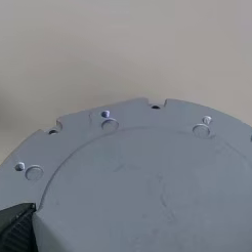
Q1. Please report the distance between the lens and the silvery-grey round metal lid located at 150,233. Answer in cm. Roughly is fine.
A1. 9cm

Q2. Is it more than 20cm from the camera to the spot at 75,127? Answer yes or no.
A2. no

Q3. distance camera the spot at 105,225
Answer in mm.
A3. 91mm

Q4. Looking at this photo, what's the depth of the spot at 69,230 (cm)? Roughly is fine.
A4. 9cm

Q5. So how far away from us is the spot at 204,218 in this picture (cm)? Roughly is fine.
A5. 9cm

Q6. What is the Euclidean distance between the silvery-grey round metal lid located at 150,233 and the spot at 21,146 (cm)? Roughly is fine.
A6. 4cm

